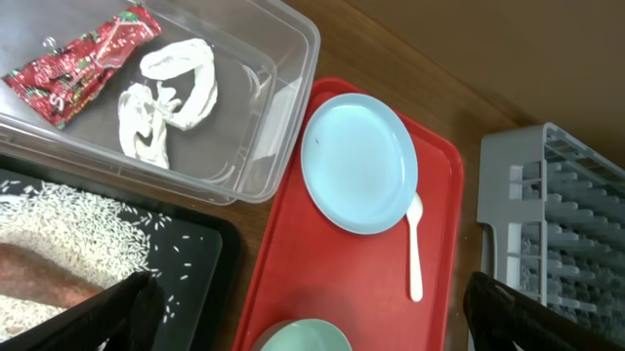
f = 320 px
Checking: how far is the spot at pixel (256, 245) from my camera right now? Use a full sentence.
The spot at pixel (256, 245) sits 35.0 cm from the camera.
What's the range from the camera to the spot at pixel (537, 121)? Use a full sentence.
The range from the camera to the spot at pixel (537, 121) is 62.6 cm.
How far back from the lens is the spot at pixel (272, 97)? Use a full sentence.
The depth of the spot at pixel (272, 97) is 36.9 cm.
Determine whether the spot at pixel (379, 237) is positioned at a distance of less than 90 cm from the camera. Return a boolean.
true
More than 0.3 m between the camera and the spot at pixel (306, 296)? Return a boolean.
true
